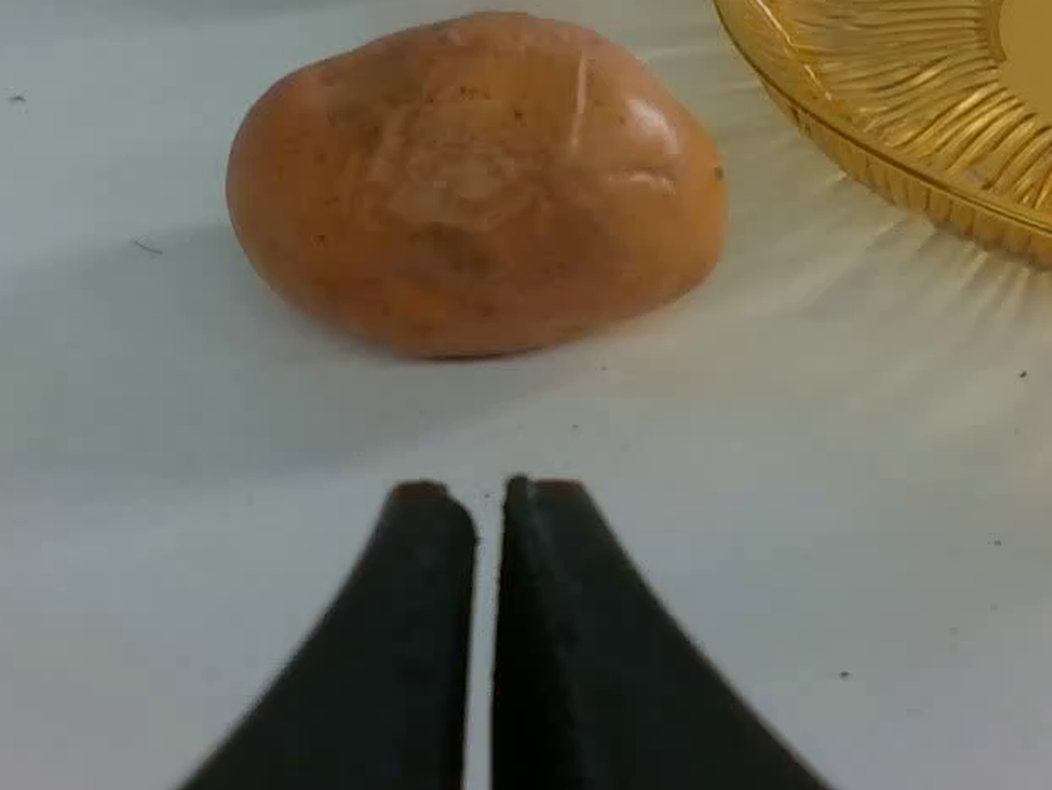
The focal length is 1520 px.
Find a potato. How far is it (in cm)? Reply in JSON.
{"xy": [472, 166], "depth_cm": 25.2}
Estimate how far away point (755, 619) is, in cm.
25.0
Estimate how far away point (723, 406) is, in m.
0.283
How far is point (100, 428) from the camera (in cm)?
28.2
